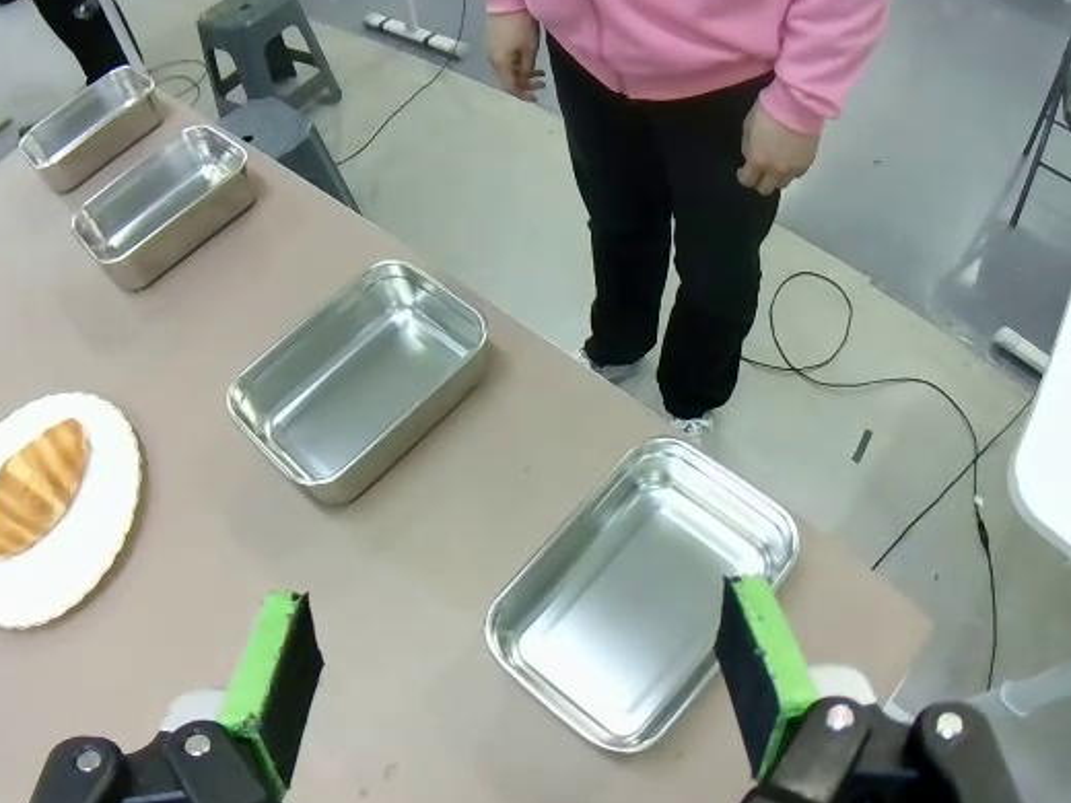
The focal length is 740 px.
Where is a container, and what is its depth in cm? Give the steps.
Position in the image: (361, 381)
Edge pixels: (273, 460), (452, 293)
Apparent size = √((452 − 273)² + (460 − 293)²) = 245 px
Actual size ≈ 19.1 cm
Depth = focal length × actual size ÷ apparent size = 740 × 19.1 ÷ 245 = 57.7 cm
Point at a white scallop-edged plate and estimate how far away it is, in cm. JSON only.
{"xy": [27, 589], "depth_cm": 51.8}
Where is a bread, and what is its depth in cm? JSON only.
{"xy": [36, 486], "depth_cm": 53.5}
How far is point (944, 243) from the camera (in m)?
1.71
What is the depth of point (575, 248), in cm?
185.8
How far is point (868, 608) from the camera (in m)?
0.45
